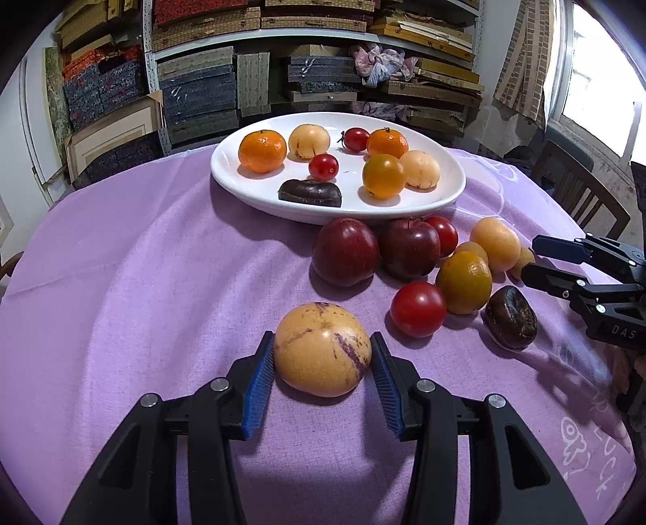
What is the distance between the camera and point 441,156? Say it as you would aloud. twenty-four centimetres
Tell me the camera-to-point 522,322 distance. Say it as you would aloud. eleven centimetres
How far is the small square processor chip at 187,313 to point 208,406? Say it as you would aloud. not visible
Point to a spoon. not in view
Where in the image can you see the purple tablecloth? 141,282
